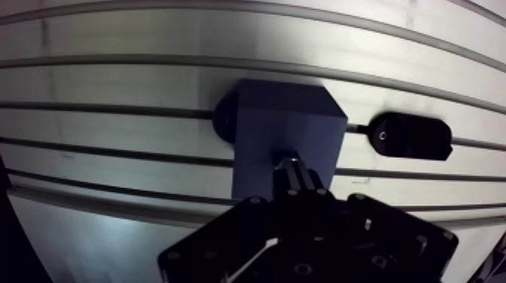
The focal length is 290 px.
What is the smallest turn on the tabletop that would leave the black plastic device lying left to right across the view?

0 deg

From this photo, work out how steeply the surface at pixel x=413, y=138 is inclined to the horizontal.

24 deg

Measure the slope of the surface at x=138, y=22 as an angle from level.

0 deg

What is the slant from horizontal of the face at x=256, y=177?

2 deg

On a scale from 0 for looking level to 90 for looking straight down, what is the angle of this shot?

62 deg

